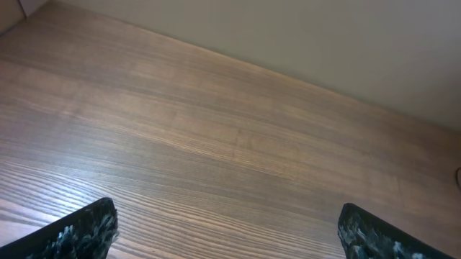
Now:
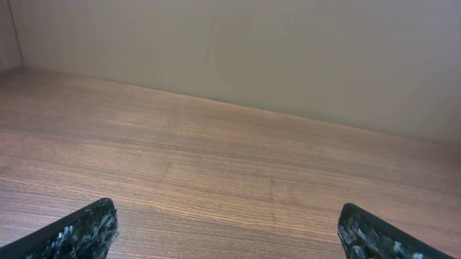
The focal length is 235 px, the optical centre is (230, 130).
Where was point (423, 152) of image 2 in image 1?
[364, 115]
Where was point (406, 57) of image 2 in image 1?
[376, 41]
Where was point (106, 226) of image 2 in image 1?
on the gripper
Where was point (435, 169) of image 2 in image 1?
[362, 131]
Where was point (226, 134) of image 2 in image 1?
[217, 88]
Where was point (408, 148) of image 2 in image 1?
[354, 111]
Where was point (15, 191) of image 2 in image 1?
[89, 126]
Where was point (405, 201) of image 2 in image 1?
[323, 152]
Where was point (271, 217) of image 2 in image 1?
[232, 154]
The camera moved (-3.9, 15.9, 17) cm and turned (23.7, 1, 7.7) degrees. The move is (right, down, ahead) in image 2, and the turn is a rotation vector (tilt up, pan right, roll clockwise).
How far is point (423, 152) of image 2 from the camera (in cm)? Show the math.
Same point in image 1: (364, 115)
Lens distortion: small
Without the rotation = (364, 115) rotated by (-23.7, -1, -7.7) degrees = (368, 196)
Parallax in x = 368 - 423 = -55 px
Pixels from centre = 368 - 230 = 138 px
Depth = (focal length × move right - pixels from centre × move ahead) / parallax = (235 × (-3.9) - 138 × 17) / (-55) = (-916.5 - 2346) / (-55) = -3262.5 / (-55) = 59.3 cm
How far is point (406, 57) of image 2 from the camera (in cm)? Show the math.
Same point in image 1: (376, 41)
Lens distortion: small
Without the rotation = (376, 41) rotated by (-23.7, -1, -7.7) degrees = (354, 126)
Parallax in y = 126 - 57 = 69 px
Pixels from centre = 126 - 130 = -4 px
Depth = (focal length × move down - pixels from centre × move ahead) / parallax = (235 × 15.9 - (-4) × 17) / 69 = (3736.5 - (-68)) / 69 = 3804.5 / 69 = 55.1 cm
